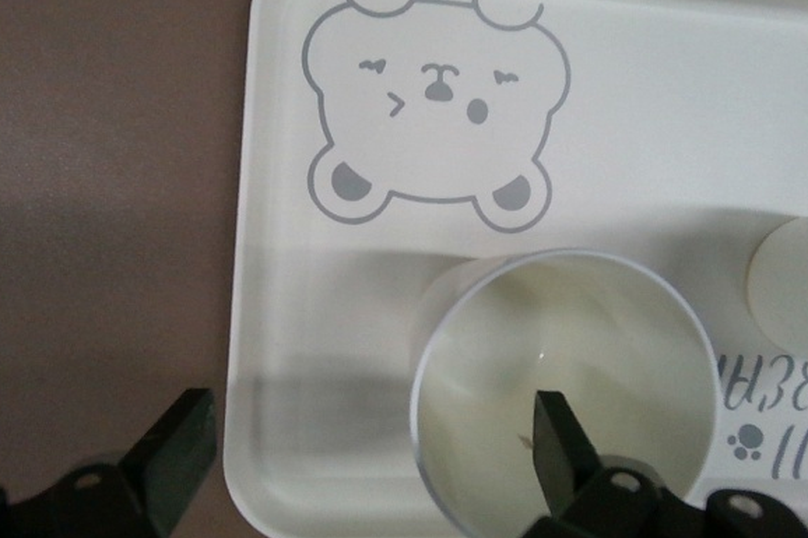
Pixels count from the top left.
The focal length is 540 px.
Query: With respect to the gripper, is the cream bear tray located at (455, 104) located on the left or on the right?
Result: right
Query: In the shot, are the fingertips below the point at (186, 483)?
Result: no
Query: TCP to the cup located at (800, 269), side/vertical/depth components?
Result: right: 0.15 meters, up: 0.04 meters, forward: 0.03 meters
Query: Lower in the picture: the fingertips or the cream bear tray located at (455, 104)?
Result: the fingertips
